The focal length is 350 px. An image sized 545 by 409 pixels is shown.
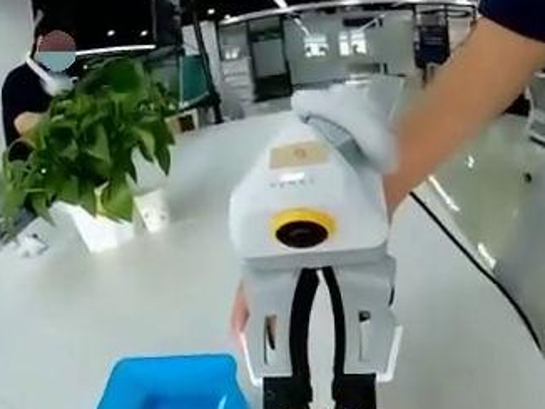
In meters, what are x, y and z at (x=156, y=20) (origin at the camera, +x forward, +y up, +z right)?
(1.374, 0.834, -0.539)

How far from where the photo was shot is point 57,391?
0.32 meters

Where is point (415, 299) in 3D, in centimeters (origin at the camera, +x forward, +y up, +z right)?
(35.2, -10.2, 15.5)

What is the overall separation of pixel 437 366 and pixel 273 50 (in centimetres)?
572.8

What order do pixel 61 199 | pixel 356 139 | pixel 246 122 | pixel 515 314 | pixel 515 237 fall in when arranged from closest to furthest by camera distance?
pixel 356 139 < pixel 515 314 < pixel 515 237 < pixel 61 199 < pixel 246 122

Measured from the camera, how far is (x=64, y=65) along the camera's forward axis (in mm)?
1250

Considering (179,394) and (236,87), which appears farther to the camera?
(236,87)

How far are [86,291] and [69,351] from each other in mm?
147

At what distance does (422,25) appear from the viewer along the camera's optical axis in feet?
15.91

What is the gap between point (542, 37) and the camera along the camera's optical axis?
0.22 m

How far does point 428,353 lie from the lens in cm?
28.0

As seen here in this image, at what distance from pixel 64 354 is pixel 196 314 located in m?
0.20

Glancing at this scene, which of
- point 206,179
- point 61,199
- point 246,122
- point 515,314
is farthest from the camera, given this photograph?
point 246,122

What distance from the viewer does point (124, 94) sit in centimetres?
58.6

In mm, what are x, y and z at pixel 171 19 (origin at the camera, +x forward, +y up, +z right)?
(1601, 969, -546)

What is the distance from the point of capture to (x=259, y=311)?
18.3 centimetres

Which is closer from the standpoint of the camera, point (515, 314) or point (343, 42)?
point (515, 314)

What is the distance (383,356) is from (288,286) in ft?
0.20

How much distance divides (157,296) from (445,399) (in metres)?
0.38

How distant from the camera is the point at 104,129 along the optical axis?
0.50m

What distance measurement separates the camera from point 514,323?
27.9 cm

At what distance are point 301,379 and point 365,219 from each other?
85 mm

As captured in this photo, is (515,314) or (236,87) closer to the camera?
(515,314)
